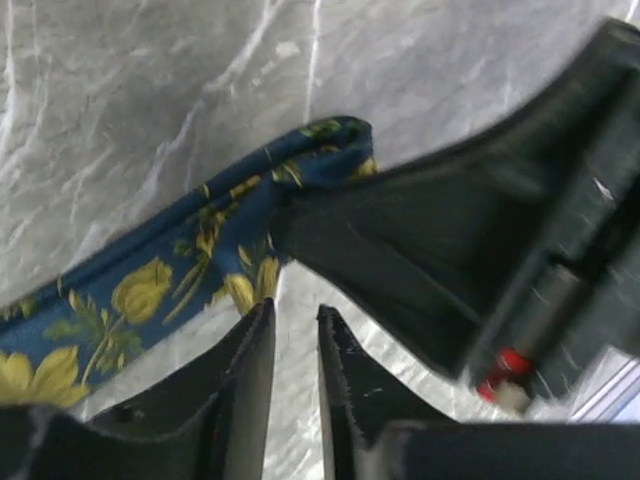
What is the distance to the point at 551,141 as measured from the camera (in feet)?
0.417

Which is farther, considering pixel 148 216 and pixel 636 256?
pixel 148 216

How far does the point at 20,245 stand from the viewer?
15.7cm

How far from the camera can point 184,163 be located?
0.591 ft

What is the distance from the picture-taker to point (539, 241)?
0.132 meters

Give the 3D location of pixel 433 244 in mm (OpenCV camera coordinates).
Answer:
(32, 1, 156)

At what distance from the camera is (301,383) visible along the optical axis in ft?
0.834

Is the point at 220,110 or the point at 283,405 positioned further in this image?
the point at 283,405

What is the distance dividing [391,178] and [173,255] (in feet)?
0.247

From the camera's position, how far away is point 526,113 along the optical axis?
5.27 inches

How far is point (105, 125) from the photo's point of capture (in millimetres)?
161

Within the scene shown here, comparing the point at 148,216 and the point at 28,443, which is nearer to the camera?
the point at 28,443

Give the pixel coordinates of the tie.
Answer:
(152, 297)

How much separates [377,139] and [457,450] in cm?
20.6

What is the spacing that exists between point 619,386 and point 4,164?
601mm

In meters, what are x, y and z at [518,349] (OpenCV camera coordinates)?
(0.054, 0.030, 0.148)

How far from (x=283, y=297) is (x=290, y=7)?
111 millimetres

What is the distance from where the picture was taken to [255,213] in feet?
0.600
